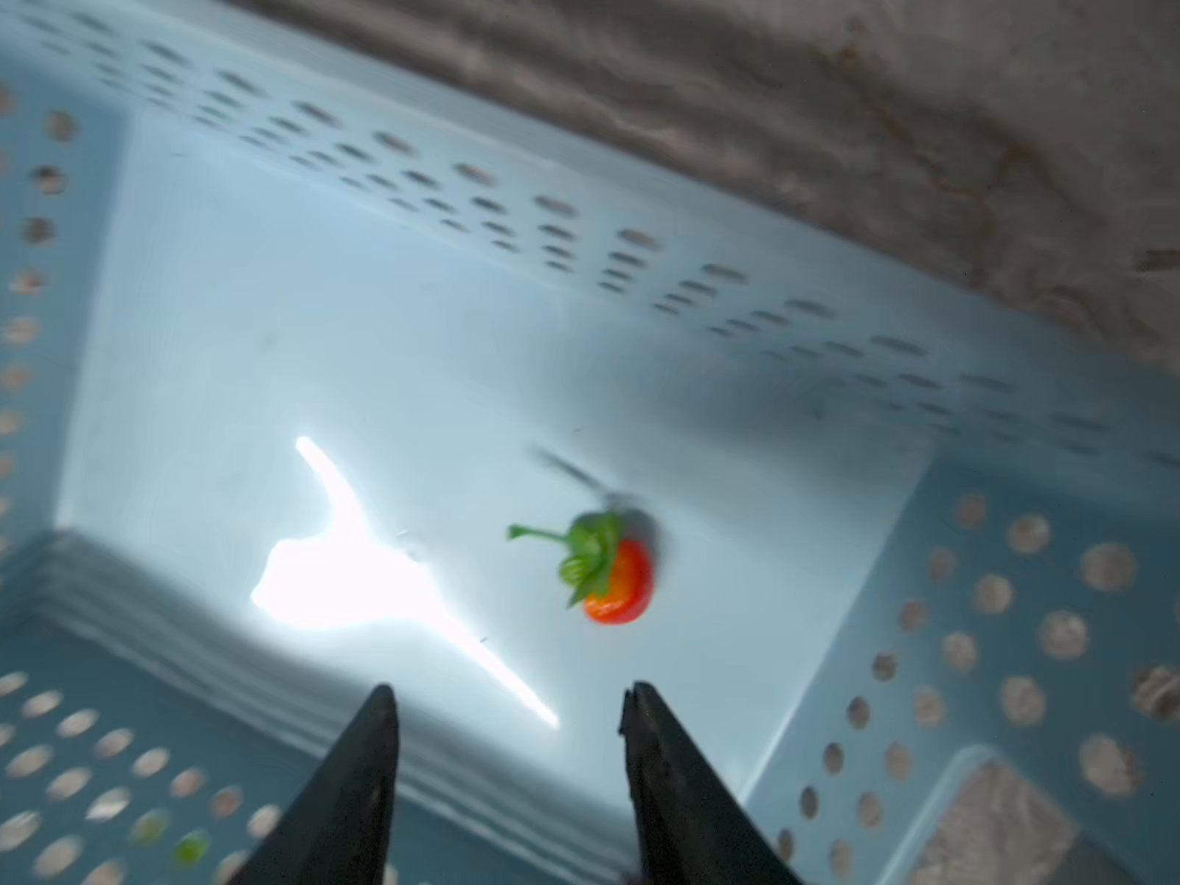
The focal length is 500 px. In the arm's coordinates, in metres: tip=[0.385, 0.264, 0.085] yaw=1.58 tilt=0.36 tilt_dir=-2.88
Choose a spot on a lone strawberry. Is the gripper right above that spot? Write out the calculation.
Lone strawberry: at (612, 582)
Spot straight below the gripper: (541, 572)
Error right in the picture ≈ 0.022 m
Error up in the picture ≈ 0.004 m
Picture right, in the arm's axes = (cos(yaw), sin(yaw)) = (cos(1.58), sin(1.58)) = (-0.009, 1.000)
Picture up, in the arm's axes = (-sin(yaw), cos(yaw)) = (-1.000, -0.009)
Move = error right × picture right + error up × picture up = 0.022 × (-0.009, 1.000) + 0.004 × (-1.000, -0.009) = (-0.004, 0.022) m
Goal = tip + move = (0.385, 0.264) + (-0.004, 0.022) = (0.381, 0.286) m
Distance to move = √((-0.004)² + 0.022²) = 0.022 m
Lined up (within 0.02 m)? 0.022 ≥ 0.02, so no
